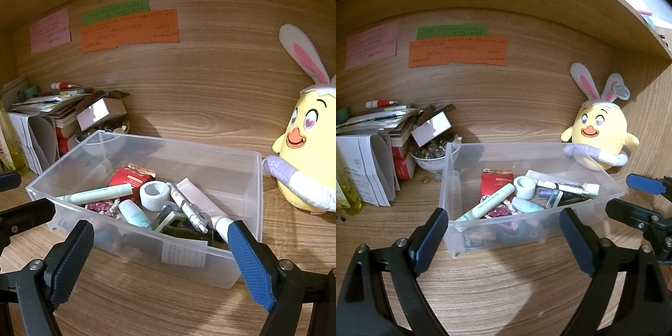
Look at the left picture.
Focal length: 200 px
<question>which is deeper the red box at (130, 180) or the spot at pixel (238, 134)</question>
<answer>the spot at pixel (238, 134)</answer>
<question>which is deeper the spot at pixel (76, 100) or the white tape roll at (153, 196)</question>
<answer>the spot at pixel (76, 100)</answer>
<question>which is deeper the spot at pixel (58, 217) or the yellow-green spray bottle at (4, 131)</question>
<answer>the yellow-green spray bottle at (4, 131)</answer>
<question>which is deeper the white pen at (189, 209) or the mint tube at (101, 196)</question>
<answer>the mint tube</answer>
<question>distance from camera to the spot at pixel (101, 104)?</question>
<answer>336 millimeters</answer>
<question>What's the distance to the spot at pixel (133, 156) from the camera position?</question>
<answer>324 millimeters</answer>
